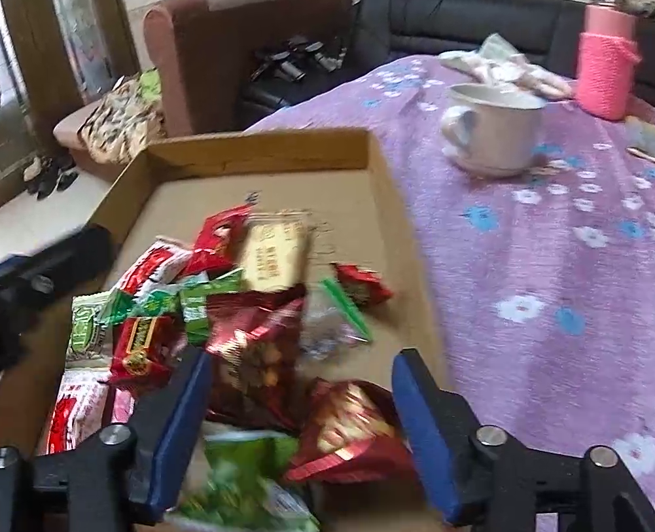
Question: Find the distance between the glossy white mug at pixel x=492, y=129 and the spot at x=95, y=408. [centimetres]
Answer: 31.8 centimetres

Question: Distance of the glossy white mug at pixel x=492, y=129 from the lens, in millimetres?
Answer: 280 millimetres

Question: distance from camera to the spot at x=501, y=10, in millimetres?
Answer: 1120 millimetres

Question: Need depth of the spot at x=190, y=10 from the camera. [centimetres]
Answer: 103.7 centimetres

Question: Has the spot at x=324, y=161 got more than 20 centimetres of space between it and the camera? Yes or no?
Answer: yes

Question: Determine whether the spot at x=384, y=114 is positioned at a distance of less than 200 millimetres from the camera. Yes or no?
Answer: no

